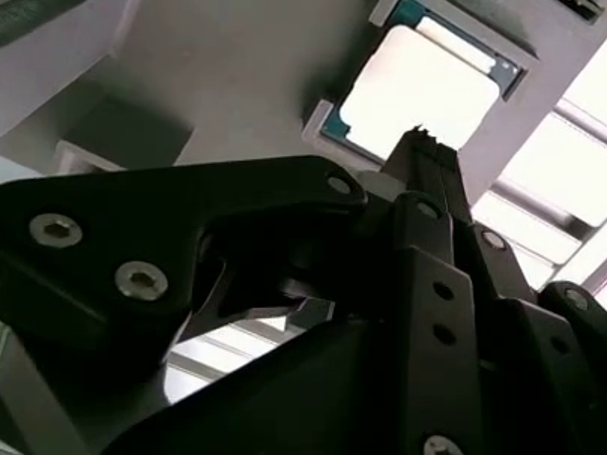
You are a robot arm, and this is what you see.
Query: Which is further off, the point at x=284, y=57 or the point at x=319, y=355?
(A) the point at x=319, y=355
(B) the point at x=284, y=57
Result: (B) the point at x=284, y=57
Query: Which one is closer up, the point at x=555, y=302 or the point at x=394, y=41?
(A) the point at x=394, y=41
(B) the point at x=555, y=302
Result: (B) the point at x=555, y=302
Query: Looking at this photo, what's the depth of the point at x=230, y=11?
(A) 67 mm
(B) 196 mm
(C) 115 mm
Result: (B) 196 mm
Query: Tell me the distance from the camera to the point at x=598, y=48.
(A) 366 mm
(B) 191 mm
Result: (B) 191 mm
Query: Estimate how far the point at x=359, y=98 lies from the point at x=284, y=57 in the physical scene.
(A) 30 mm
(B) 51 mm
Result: (A) 30 mm
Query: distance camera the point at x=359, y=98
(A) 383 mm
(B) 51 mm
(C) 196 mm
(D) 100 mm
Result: (C) 196 mm
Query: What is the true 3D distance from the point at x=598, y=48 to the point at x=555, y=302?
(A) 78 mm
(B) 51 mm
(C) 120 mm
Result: (C) 120 mm
